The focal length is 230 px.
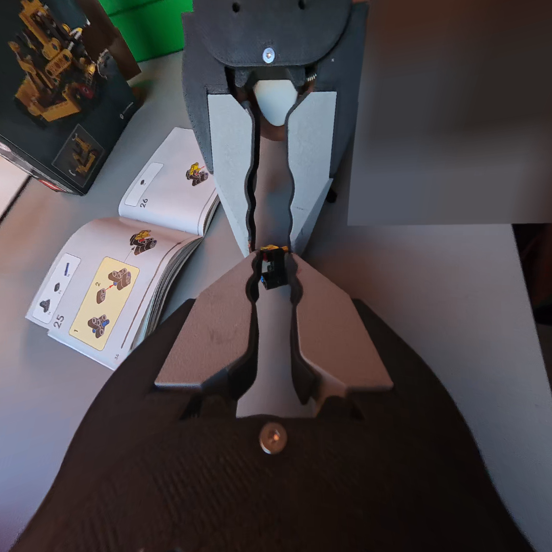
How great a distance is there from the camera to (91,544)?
0.122ft

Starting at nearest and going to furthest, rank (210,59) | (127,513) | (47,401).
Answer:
(127,513), (210,59), (47,401)

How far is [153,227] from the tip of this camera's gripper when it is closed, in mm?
127

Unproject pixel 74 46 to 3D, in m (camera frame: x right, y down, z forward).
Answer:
(-0.190, -0.216, 0.218)

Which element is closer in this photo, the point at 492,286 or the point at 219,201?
the point at 492,286

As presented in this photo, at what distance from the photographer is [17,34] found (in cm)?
18.3

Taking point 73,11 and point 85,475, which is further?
point 73,11

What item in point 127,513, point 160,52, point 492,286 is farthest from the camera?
point 160,52

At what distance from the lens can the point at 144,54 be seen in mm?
326

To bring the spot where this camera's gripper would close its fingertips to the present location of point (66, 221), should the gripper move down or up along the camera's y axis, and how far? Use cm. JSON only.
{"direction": "up", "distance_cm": 4.3}

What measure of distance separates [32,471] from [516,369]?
309 millimetres

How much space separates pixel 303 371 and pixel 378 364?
0.023 metres

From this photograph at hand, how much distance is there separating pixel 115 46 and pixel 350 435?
42.7cm

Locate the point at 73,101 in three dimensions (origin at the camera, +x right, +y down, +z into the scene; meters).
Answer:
(-0.198, -0.171, 0.227)

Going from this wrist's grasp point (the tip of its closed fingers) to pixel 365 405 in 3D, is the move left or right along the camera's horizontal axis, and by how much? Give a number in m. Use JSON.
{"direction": "right", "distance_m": 0.023}

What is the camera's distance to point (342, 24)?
105 mm

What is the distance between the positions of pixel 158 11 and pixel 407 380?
1.481ft

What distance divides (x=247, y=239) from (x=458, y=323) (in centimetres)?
13.9

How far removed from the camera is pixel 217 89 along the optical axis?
123 millimetres

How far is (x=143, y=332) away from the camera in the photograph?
0.539 feet

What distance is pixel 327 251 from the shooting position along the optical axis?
0.171 m

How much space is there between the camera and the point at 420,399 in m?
0.061

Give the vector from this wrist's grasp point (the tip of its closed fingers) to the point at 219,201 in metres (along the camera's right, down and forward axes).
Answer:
(-0.050, -0.052, 0.055)

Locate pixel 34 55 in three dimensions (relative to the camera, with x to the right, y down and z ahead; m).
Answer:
(-0.203, -0.186, 0.195)

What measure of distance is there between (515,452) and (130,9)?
20.87 inches

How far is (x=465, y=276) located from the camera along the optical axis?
145mm

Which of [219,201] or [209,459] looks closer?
[209,459]
